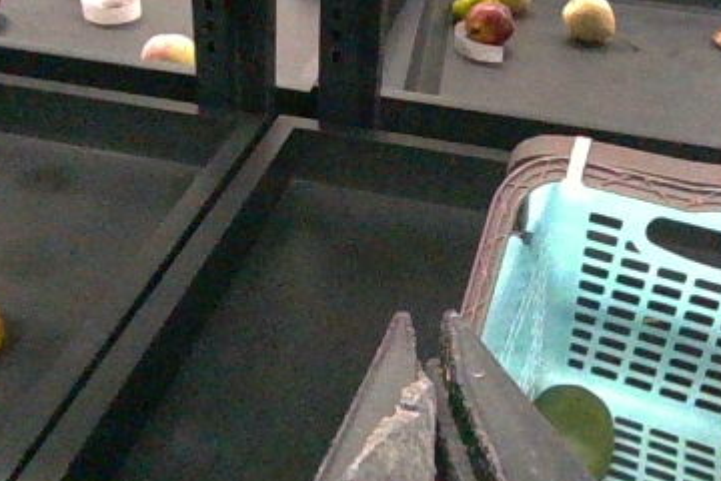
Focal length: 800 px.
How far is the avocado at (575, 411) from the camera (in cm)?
53.9
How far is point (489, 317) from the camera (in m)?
0.442
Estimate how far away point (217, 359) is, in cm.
69.1
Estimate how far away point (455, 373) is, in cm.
8.9
